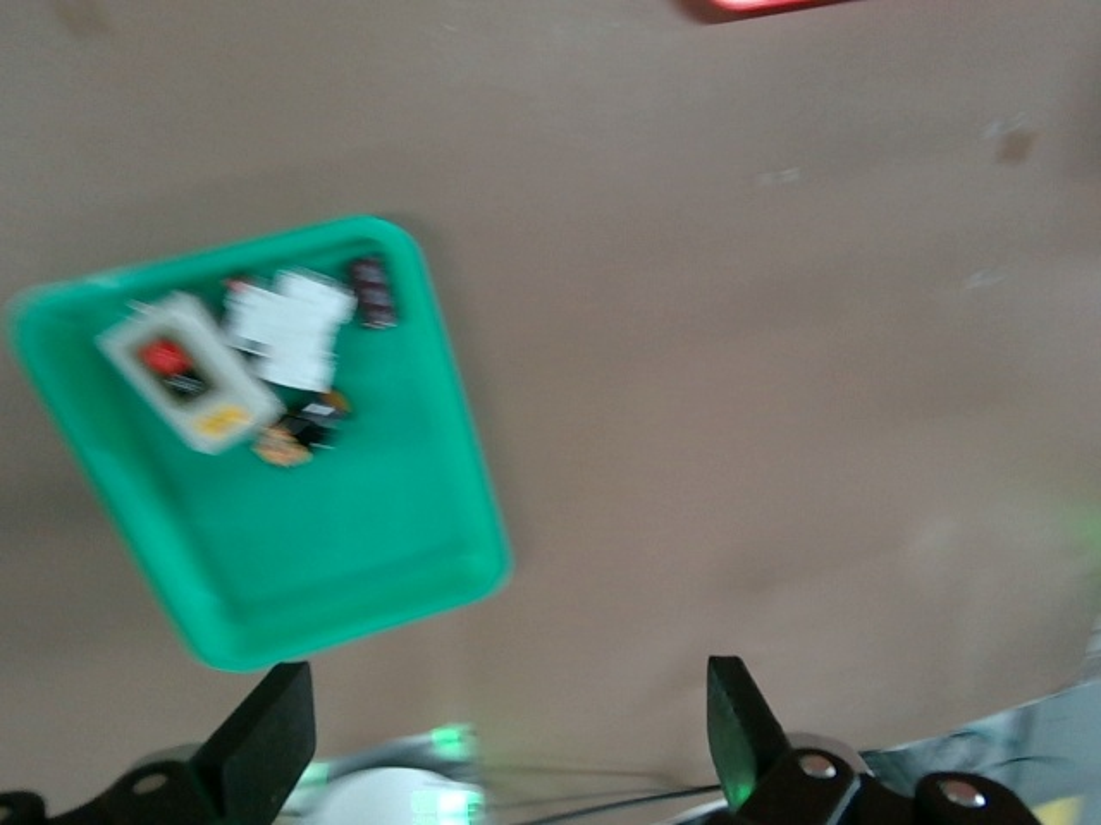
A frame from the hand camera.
500 mm: is the green tray at (346,550) wider than that? Yes or no?
Answer: no
How far is the green tray at (346,550) from me, looking through this camera in millimetres? Just the number.
Answer: 566
